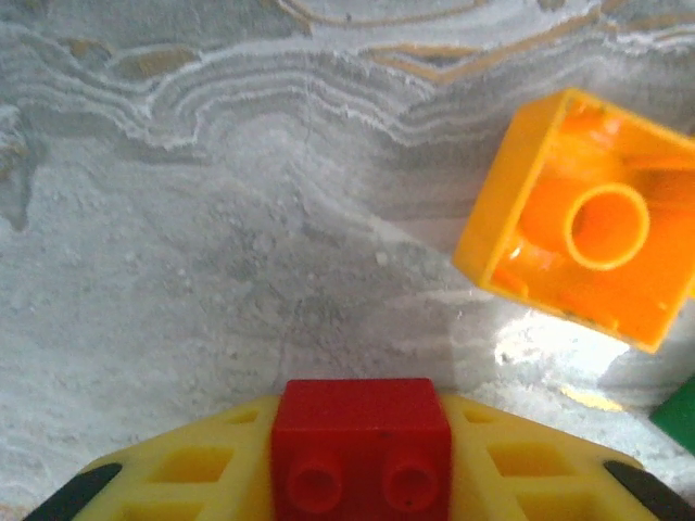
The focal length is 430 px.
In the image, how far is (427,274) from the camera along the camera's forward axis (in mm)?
88

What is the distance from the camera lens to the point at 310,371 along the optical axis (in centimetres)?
9.2

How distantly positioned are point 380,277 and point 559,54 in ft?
0.179

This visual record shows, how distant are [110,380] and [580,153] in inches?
4.23

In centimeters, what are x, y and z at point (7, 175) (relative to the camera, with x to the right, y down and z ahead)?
(-6.8, -1.7, 8.3)

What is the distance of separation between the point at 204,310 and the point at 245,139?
36 millimetres

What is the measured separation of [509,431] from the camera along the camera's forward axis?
0.072 metres

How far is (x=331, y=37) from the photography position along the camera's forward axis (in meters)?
0.078

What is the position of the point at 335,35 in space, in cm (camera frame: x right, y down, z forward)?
(-0.3, -4.2, 7.8)

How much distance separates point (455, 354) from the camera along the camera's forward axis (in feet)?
0.301

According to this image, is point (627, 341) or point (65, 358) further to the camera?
point (65, 358)

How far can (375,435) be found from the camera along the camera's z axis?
0.073 meters

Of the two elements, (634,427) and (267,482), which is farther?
(634,427)

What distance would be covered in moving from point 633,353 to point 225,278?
0.089 metres

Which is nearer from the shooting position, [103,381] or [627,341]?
[627,341]

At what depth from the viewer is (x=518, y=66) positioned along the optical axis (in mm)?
80

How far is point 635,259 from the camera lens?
74 mm
